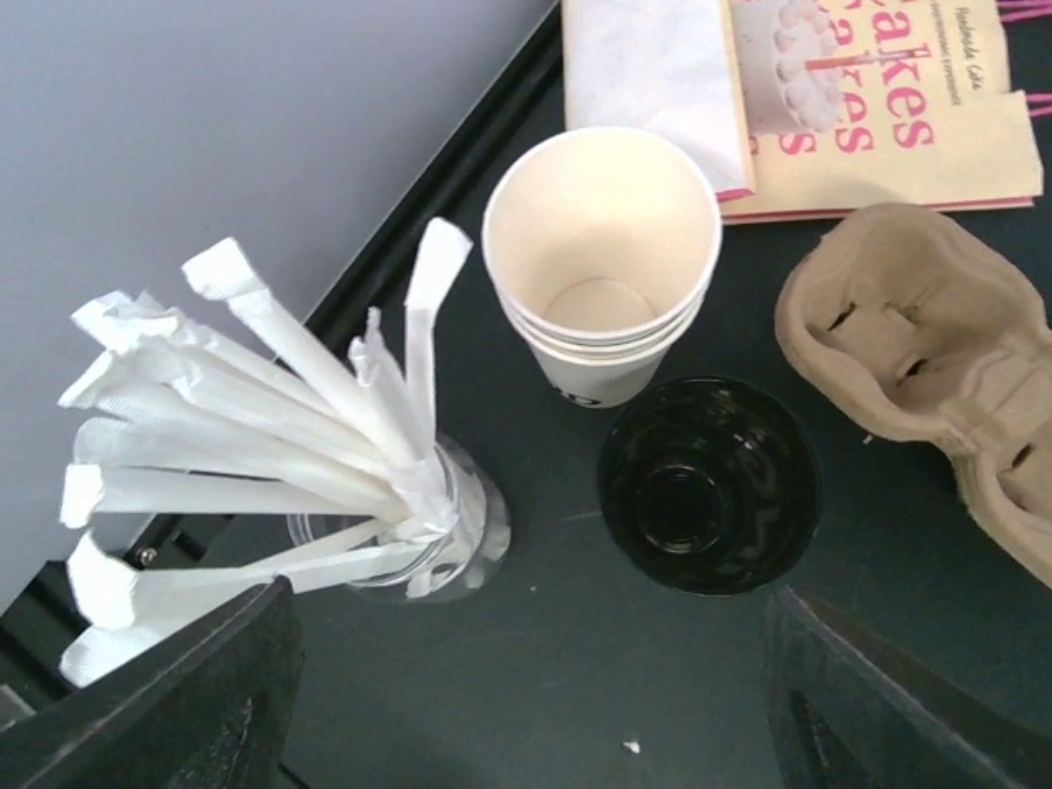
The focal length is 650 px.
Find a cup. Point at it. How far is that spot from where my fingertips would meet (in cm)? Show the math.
Where the fingertips would meet: pixel (532, 621), depth ≈ 9.6 cm
Cup: pixel (600, 226), depth ≈ 29.7 cm
Forward = object depth - fingertip depth = 29.7 - 9.6 = 20.1 cm
Right of the fingertips ≈ 3.3 cm
Down from the fingertips ≈ -11.3 cm
Straight-line distance = √(forward² + right² + down²) = √(20.1² + 3.3² + (-11.3)²) = 23.3 cm
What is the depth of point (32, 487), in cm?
33.0
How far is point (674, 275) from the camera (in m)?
0.286
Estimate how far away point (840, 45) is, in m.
0.406
